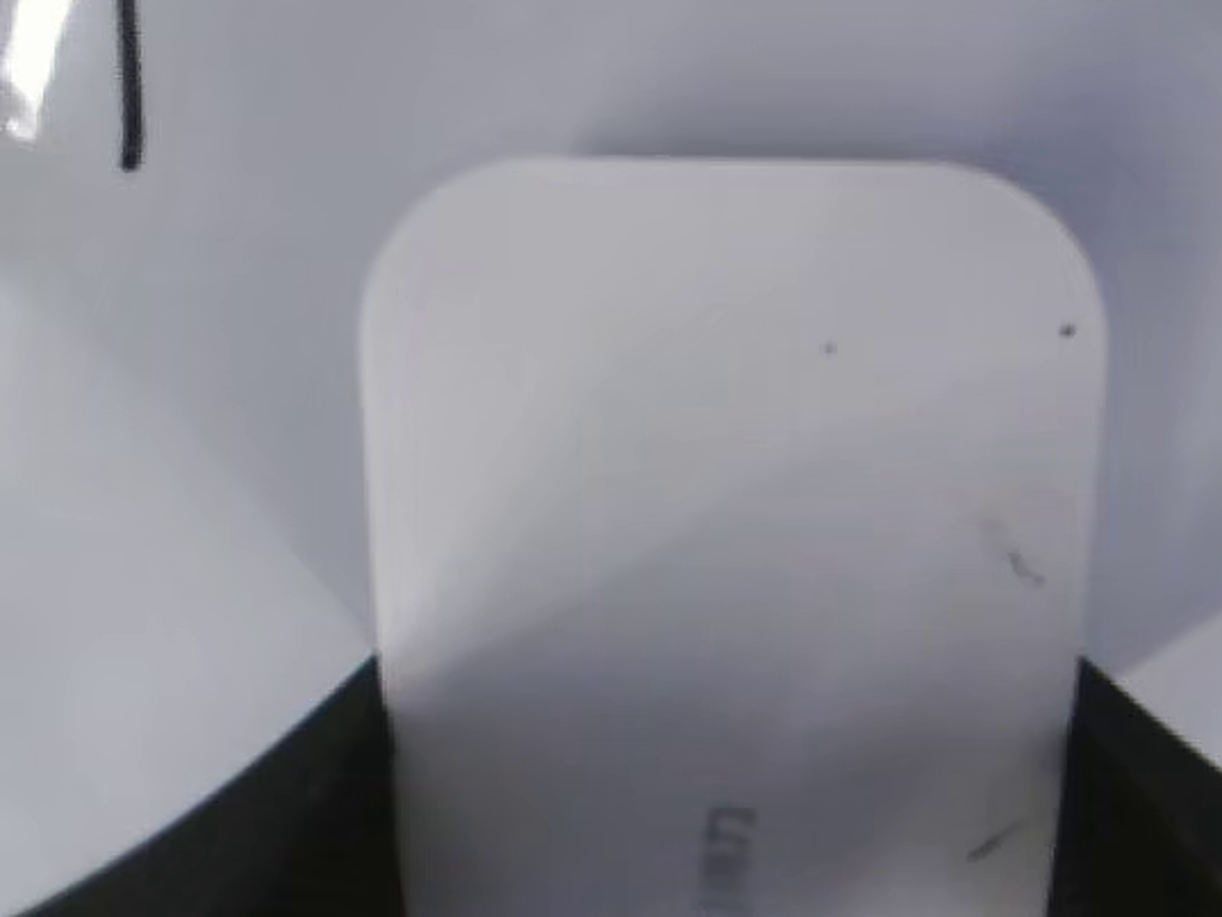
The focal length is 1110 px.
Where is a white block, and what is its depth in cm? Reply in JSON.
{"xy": [729, 585], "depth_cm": 9.7}
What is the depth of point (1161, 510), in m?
0.123
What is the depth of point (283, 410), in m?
0.126
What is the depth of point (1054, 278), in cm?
9.2
